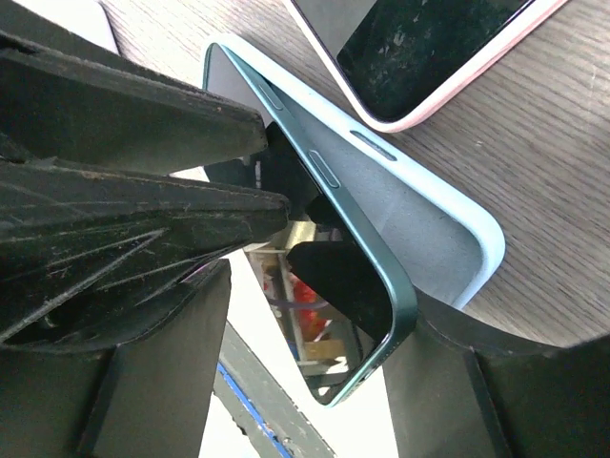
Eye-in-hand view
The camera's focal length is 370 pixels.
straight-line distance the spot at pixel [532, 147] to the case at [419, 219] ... 3.7 cm
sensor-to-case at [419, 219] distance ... 12.1 cm
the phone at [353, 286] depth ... 10.9 cm
